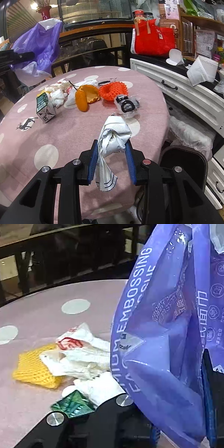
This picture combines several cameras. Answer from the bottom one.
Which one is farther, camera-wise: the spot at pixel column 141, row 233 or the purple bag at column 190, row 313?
the spot at pixel column 141, row 233

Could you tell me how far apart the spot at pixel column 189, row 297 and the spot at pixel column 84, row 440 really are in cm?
7.4 centimetres

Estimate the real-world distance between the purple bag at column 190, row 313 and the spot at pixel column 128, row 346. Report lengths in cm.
3.4 centimetres

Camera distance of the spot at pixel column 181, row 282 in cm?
9.6 centimetres

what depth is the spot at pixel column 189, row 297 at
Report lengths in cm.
9.7 centimetres

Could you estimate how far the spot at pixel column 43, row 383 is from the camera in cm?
35.3 centimetres

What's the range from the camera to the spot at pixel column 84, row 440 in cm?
7.7 centimetres

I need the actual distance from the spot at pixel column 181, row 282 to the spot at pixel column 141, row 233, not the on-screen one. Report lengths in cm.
138.7 centimetres

